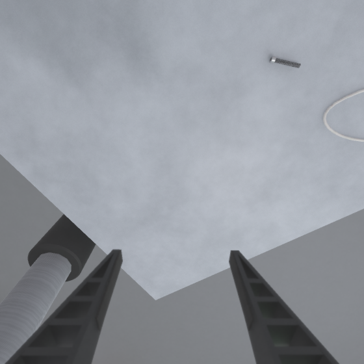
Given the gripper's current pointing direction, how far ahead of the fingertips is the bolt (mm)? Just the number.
182

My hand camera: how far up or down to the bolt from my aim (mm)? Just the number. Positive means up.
+112

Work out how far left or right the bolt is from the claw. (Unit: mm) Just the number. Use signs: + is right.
+123

